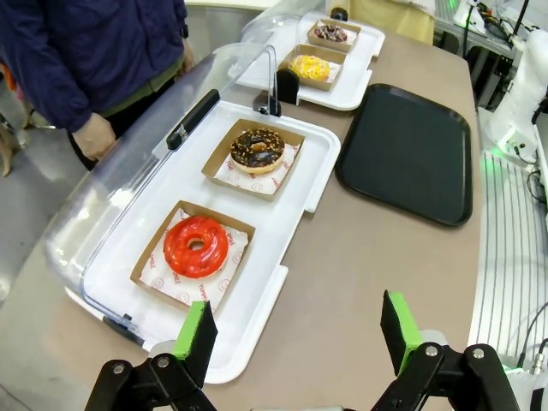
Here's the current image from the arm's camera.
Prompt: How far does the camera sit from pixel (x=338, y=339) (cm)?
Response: 38.1cm.

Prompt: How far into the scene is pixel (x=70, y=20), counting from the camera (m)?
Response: 0.435m.

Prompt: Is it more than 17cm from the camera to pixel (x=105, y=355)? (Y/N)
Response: Y.

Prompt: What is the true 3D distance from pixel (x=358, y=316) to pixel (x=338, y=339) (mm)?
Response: 43mm.

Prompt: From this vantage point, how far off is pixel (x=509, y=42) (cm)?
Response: 124.8cm.

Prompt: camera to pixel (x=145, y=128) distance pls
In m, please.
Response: 0.330m.

